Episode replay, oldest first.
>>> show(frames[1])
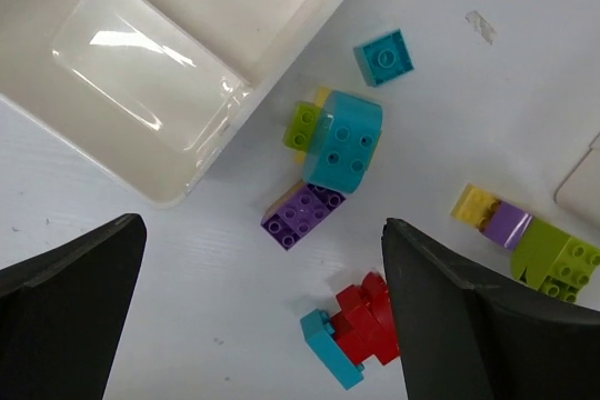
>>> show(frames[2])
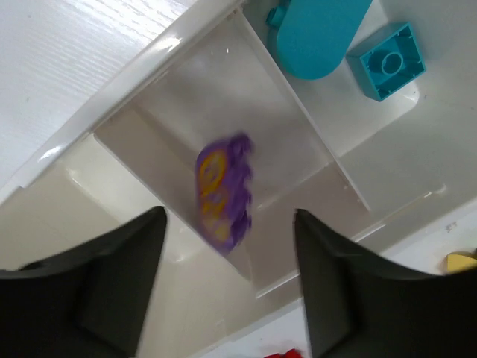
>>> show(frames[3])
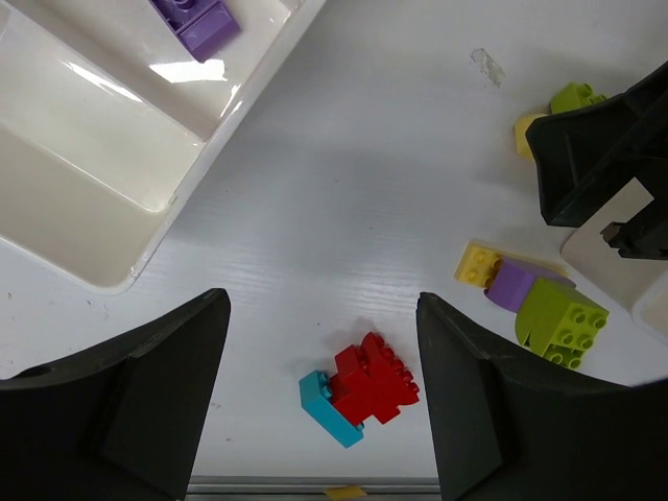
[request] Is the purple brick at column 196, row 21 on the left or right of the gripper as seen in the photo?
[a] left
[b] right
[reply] a
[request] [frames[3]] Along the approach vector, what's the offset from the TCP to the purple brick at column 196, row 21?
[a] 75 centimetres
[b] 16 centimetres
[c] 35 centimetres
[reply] b
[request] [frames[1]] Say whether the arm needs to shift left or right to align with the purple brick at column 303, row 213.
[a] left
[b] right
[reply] b
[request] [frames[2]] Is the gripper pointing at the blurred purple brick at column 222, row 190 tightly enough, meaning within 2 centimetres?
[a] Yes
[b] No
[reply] a
